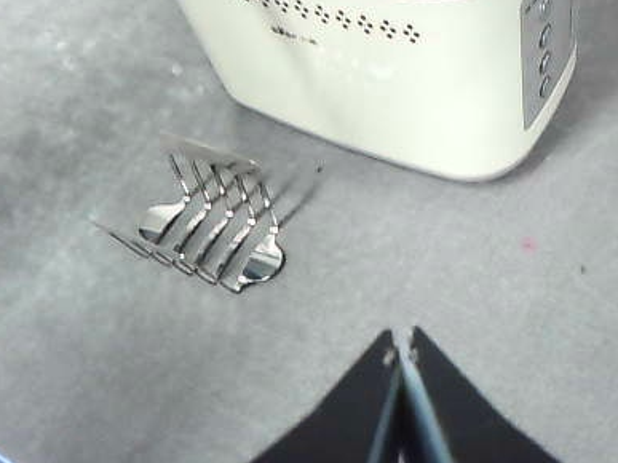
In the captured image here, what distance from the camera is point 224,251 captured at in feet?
1.645

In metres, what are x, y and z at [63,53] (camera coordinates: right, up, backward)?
(-0.211, 0.155, -0.657)

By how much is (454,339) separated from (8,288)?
1.033 feet

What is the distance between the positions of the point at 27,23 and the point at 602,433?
0.600 meters

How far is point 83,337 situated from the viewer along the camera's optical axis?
498 mm

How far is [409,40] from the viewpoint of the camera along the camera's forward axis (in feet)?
1.192

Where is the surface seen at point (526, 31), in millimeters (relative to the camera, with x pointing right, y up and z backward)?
(114, 106, -367)

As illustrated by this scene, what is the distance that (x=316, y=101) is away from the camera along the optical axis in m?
0.466

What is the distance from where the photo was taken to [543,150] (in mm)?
475

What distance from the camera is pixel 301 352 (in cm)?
44.9

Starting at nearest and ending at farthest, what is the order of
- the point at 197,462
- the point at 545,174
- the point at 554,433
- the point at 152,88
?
the point at 554,433 → the point at 197,462 → the point at 545,174 → the point at 152,88

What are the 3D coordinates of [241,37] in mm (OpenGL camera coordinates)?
(-41, 121, -453)

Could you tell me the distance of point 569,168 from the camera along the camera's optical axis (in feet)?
1.515

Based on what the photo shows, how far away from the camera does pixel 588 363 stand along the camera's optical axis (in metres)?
0.395

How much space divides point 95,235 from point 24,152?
0.115 meters

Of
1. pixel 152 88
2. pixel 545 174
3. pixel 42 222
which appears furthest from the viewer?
pixel 152 88

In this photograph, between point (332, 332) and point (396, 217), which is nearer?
point (332, 332)

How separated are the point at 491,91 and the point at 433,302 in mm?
135

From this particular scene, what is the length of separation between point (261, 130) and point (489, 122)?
0.664 feet

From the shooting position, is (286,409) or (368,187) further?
(368,187)

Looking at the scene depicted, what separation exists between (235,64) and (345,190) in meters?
0.112

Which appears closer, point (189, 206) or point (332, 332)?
point (332, 332)

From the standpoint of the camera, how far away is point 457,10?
1.104ft
